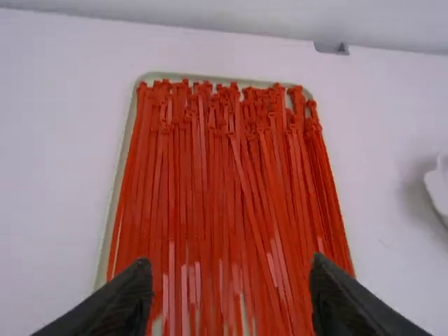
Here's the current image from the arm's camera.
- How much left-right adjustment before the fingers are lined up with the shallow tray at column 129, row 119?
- 5.0 in to the left
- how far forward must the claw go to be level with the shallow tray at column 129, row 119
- 10.6 in
